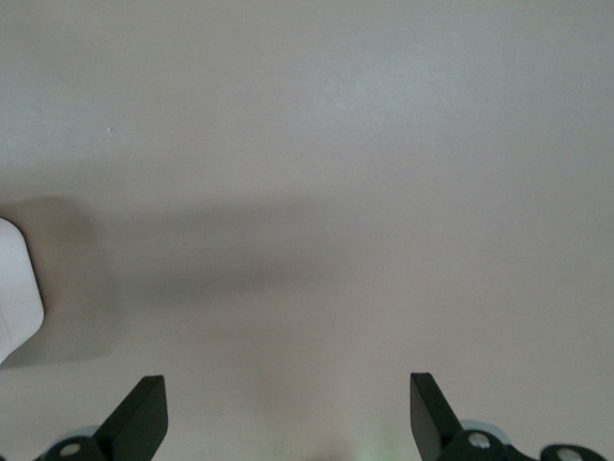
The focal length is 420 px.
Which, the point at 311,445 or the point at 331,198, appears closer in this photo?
the point at 331,198

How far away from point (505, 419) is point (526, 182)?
1.292ft

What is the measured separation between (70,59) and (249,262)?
0.378 metres

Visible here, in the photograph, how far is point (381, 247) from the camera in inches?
24.30

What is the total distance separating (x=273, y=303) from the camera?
64.4cm

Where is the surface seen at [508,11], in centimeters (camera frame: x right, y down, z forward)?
(26.7, -29.1, 53.8)

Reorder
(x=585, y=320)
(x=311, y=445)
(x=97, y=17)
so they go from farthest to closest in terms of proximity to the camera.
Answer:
1. (x=311, y=445)
2. (x=585, y=320)
3. (x=97, y=17)

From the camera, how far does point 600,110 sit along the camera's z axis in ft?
1.841

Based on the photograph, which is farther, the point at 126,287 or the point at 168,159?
the point at 126,287

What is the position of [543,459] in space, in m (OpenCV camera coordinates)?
(0.058, 0.056, 0.099)

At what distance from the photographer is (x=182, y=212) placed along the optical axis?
61.8cm

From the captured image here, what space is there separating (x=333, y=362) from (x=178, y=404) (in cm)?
27.1

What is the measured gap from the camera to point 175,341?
665 mm

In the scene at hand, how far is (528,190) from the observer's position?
589 millimetres

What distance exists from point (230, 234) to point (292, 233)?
3.66 inches

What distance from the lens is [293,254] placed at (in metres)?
0.625

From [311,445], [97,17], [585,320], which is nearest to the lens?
[97,17]

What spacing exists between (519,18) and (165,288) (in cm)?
63.3

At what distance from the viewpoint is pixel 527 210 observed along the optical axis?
59.6cm

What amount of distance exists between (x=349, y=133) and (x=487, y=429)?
53.7cm

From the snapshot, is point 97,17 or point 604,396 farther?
point 604,396

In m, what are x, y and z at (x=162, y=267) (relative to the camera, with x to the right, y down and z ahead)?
(-0.222, 0.058, 0.639)

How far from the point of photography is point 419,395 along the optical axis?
0.137 m
